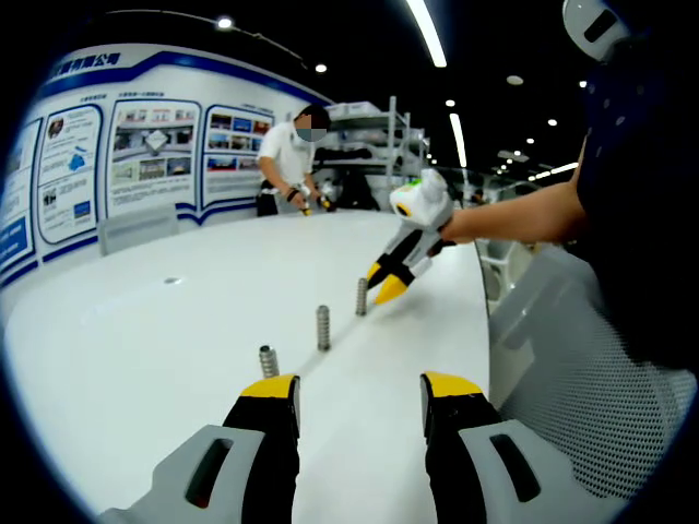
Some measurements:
> Judging from the image, how far is the surface at [532, 343] from the surface at [180, 180]? I need it in cm. No need to be exact. Just the number.
246
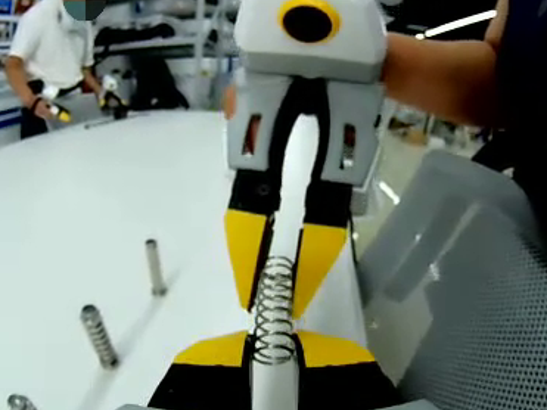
> Judging from the image, how far is the surface at [468, 247] from the surface at [211, 238]? I need it in cm. No need to be exact. Just the number.
30
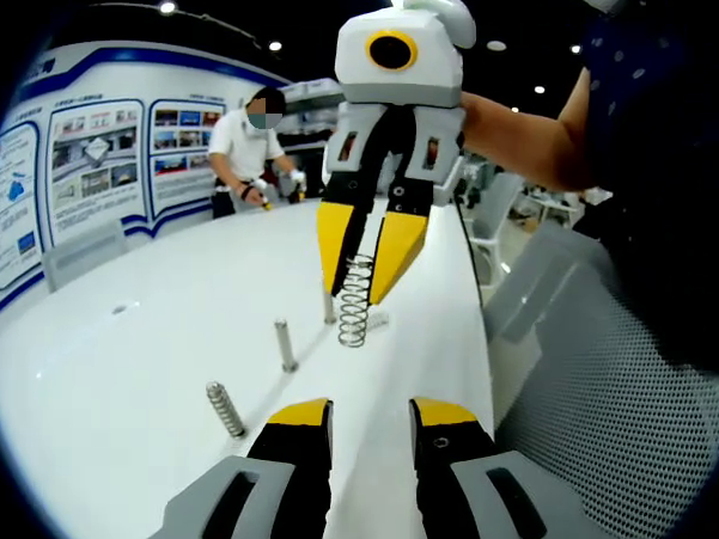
> Judging from the image, how far is the surface at [537, 435] from the surface at [387, 457]? I need it in cm. No need to be exact. Just the number.
12
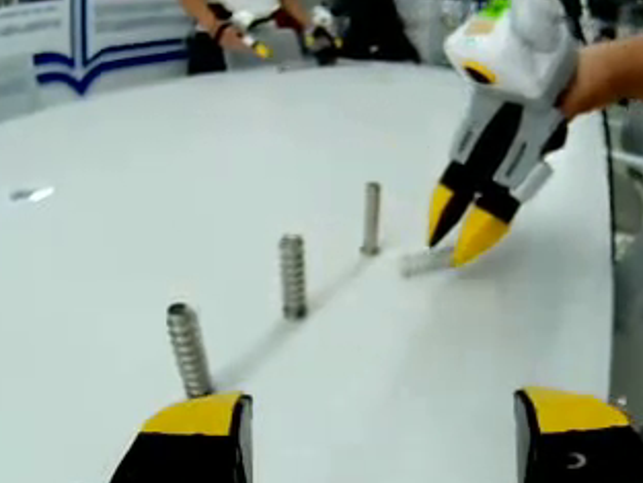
> Judging from the image, how far is the surface at [35, 146] from the surface at [409, 239]? I need it in cm. No need to be exact. Just the number.
64
